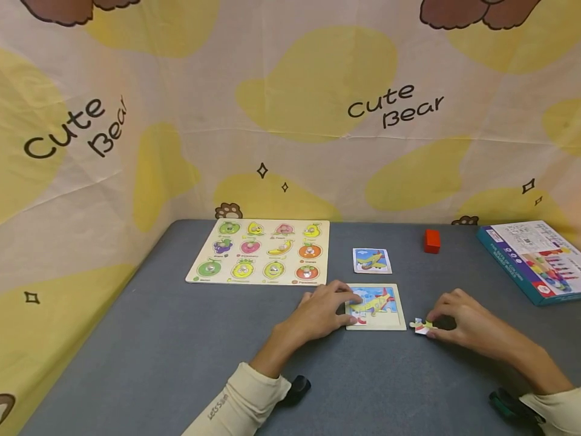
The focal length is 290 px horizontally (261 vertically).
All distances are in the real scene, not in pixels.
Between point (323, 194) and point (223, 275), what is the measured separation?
12.38 inches

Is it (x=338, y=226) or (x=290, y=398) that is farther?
(x=338, y=226)

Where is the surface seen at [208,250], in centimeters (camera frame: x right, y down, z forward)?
(-19.4, 8.5, 71.4)

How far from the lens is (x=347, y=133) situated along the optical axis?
0.590 metres

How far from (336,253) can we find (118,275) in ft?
1.474

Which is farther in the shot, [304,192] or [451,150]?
[304,192]

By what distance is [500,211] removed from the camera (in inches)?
27.26

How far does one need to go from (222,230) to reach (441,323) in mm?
560

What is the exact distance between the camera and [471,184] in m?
0.653

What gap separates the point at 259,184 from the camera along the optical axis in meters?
0.725

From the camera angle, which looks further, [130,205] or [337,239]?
[337,239]

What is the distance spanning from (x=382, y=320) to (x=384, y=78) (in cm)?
50.1

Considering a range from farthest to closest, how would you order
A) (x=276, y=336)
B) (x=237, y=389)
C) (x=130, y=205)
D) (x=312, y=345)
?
(x=130, y=205) → (x=312, y=345) → (x=276, y=336) → (x=237, y=389)

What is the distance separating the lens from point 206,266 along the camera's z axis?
0.672 m

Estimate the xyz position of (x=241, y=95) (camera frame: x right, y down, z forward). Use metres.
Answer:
(-0.096, -0.267, 0.581)

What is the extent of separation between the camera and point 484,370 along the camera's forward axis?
43.4 cm

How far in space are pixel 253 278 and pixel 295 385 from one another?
0.857 feet

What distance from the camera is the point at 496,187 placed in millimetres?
644

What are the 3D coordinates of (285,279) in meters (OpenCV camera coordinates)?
(-0.009, 0.148, 0.624)

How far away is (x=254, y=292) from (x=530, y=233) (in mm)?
663

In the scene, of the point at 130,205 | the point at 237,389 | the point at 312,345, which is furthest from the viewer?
the point at 130,205

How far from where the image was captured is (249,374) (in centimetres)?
39.3

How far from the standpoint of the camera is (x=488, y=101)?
1.714 ft
